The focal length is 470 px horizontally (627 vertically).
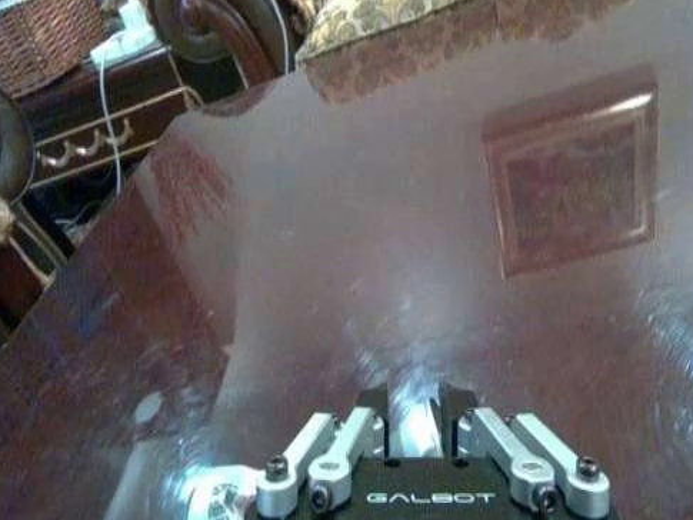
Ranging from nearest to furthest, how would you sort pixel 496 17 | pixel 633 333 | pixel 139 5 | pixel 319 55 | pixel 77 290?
pixel 633 333
pixel 77 290
pixel 496 17
pixel 319 55
pixel 139 5

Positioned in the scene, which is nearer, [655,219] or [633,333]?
[633,333]

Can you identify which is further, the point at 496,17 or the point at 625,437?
the point at 496,17

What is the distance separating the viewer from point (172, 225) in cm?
54.3

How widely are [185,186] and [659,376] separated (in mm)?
542

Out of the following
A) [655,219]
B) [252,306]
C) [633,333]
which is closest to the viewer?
[633,333]

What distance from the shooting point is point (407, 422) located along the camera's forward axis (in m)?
0.258

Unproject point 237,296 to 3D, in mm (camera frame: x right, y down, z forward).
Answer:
(-91, 23, 403)

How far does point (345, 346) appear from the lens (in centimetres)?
31.6

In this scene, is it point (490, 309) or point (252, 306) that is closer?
point (490, 309)

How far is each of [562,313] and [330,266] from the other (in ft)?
0.603

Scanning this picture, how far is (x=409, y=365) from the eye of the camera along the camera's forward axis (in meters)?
0.285

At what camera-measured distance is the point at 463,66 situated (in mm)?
547

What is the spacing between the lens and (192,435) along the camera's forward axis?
0.316 metres

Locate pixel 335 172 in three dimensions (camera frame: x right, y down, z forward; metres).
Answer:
(-0.011, -0.068, 0.485)

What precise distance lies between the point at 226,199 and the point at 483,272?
32.6cm

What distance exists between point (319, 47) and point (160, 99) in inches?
20.59

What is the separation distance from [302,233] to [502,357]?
8.72 inches

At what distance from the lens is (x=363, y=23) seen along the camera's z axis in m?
1.077

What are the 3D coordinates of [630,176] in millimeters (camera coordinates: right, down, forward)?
(206, -45, 315)

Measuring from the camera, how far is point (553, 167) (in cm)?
35.4

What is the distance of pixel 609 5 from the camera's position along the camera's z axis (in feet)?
1.698

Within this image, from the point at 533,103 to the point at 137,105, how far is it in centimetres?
125.3
